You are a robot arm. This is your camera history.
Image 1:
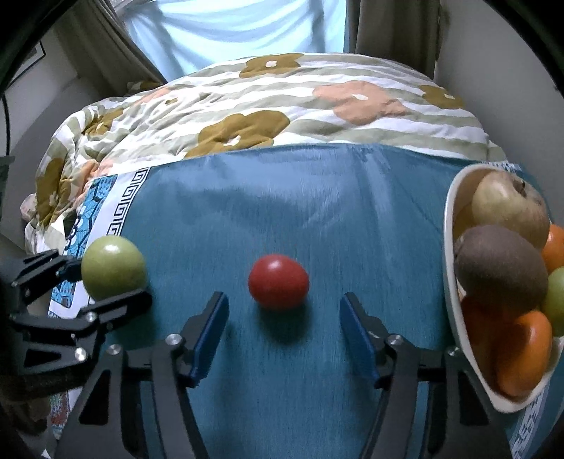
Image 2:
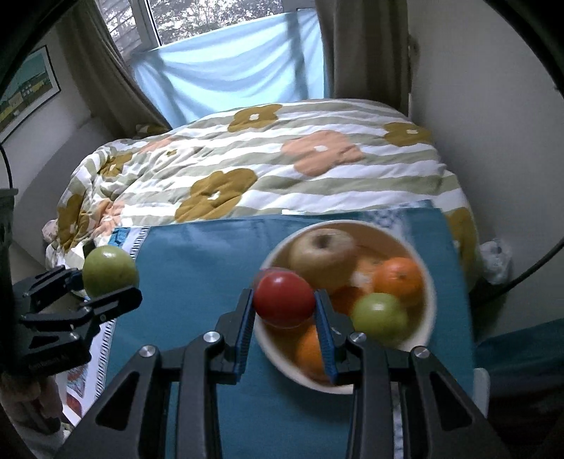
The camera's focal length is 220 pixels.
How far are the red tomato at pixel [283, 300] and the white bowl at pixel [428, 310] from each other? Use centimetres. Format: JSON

{"estimate_cm": 18.0}

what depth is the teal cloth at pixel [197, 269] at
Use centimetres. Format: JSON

{"estimate_cm": 30.2}

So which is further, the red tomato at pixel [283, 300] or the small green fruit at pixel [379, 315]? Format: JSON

{"estimate": "small green fruit"}

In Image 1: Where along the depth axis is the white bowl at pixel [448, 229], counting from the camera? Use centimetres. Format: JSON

{"estimate_cm": 9.7}

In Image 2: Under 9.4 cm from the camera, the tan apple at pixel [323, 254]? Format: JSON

{"estimate": false}

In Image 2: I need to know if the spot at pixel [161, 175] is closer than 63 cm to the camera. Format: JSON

{"estimate": false}

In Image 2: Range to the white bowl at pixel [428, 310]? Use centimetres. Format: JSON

{"estimate_cm": 18.3}

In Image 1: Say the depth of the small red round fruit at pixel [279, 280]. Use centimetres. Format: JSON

{"estimate_cm": 11.0}

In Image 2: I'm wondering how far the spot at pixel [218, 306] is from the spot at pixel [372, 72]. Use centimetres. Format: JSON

{"estimate_cm": 138.7}

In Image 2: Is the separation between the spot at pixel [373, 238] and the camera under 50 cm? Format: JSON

{"estimate": true}

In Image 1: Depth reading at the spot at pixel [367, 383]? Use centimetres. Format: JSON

{"estimate_cm": 9.9}

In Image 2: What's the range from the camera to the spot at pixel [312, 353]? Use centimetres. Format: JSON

{"estimate_cm": 17.0}

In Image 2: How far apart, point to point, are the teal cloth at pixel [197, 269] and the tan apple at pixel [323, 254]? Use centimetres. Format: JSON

{"estimate_cm": 19.3}

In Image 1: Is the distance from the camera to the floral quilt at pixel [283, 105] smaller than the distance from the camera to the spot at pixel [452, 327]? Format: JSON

{"estimate": false}

